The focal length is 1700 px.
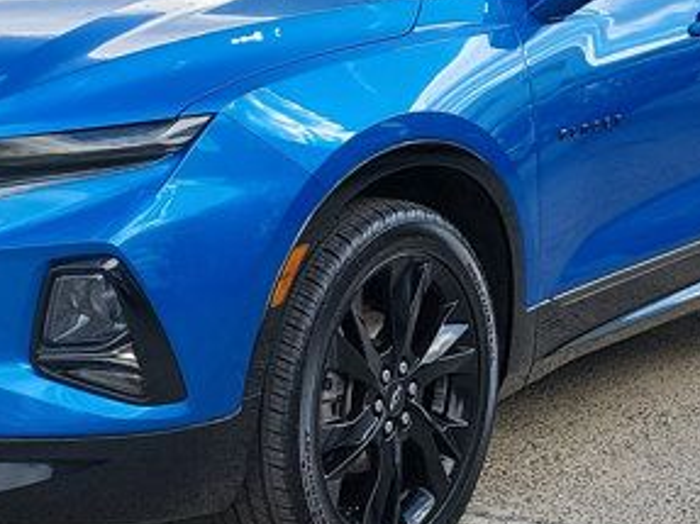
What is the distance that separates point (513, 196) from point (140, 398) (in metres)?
1.16

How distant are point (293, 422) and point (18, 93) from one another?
835mm

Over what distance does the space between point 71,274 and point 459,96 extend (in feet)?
3.49

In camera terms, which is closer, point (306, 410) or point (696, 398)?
point (306, 410)

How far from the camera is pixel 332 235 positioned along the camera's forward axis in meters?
3.43

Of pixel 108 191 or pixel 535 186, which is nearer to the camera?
pixel 108 191

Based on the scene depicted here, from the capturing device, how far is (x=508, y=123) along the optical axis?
12.7ft

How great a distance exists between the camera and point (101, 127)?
310 cm

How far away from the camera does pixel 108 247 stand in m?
3.04

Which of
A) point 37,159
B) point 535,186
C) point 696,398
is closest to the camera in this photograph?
point 37,159

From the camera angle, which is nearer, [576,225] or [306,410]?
[306,410]

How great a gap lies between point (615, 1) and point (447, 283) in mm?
1006

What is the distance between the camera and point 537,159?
3.97 meters

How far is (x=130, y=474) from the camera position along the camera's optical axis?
3154 mm

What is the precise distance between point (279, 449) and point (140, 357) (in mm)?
375

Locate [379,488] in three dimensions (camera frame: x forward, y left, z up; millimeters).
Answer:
(3618, -60, -476)

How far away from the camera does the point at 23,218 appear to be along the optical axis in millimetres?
3023

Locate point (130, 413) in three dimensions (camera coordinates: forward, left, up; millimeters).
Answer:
(3124, 404, -278)

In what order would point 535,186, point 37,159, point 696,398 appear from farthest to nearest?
point 696,398 > point 535,186 > point 37,159

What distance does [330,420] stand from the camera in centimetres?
351

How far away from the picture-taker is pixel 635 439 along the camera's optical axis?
482cm

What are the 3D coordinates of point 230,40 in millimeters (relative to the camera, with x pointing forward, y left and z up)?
(3381, 239, 445)

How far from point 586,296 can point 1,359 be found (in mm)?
1753
